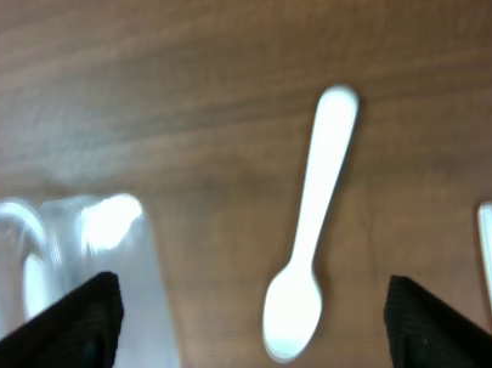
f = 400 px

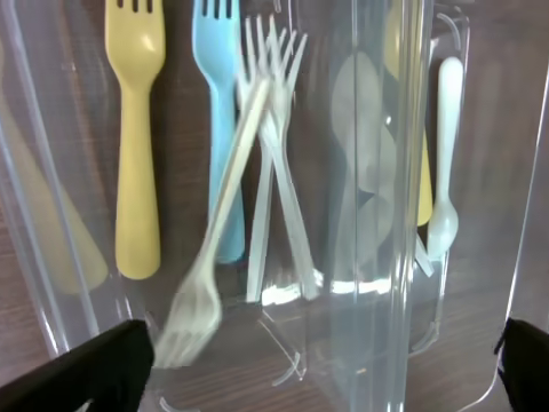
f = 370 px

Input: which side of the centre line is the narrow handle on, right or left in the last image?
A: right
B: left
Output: B
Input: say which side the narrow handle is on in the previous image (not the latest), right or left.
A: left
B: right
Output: B
